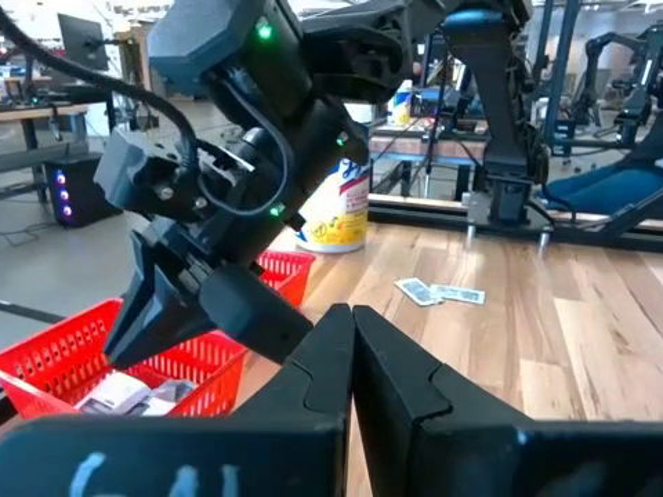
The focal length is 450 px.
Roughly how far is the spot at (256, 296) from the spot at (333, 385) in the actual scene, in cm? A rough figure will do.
16 centimeters
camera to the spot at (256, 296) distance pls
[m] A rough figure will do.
0.22 meters
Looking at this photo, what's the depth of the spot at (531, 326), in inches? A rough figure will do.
18 inches
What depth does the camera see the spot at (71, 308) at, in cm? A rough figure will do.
217 centimeters
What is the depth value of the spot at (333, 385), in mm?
66 millimeters
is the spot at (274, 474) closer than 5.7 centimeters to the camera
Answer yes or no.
yes
